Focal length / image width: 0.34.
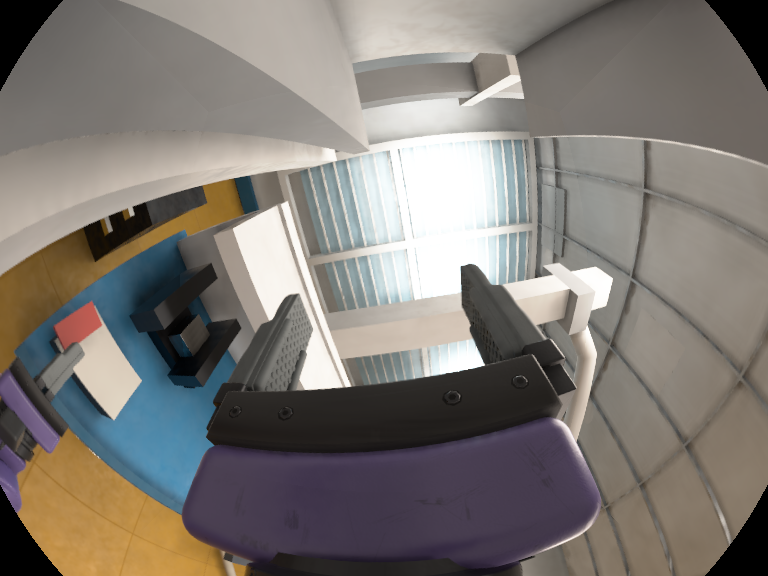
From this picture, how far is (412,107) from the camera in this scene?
1.799 metres

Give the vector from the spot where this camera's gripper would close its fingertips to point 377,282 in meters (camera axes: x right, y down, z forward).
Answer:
(-0.060, -0.059, 2.305)

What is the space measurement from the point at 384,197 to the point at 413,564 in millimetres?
2215

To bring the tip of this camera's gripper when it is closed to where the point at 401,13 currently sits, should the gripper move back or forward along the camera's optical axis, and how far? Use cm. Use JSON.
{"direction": "forward", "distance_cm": 3.9}

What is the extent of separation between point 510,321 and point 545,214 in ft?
8.270

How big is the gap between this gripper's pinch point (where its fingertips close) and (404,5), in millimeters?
341

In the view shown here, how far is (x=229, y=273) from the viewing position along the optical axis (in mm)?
361

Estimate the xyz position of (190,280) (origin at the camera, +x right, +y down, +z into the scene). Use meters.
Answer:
(-0.384, -0.015, 0.417)

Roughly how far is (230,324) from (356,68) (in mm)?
1253

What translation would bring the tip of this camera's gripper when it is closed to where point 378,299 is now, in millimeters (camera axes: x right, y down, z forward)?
(-52, 104, 2357)

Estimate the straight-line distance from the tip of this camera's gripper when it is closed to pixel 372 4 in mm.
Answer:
328

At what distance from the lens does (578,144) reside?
1.309 meters

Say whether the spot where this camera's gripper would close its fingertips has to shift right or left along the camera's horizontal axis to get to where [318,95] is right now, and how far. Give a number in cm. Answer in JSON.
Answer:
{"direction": "left", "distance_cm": 2.4}

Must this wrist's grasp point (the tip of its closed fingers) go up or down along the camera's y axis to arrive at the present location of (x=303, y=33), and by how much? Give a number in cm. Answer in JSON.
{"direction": "up", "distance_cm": 10.2}

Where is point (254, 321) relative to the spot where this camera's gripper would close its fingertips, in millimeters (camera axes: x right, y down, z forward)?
(-219, 50, 250)

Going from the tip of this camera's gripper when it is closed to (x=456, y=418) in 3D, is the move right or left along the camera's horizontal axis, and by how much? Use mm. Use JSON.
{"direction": "right", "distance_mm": 18}

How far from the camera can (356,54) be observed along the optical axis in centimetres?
30.7

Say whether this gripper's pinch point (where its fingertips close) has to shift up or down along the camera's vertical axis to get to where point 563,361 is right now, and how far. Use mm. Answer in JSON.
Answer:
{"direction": "down", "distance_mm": 17}

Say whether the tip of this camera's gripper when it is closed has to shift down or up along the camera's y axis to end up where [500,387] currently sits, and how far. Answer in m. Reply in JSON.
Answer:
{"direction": "down", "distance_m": 0.017}

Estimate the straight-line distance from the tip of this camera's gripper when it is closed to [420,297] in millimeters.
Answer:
2342
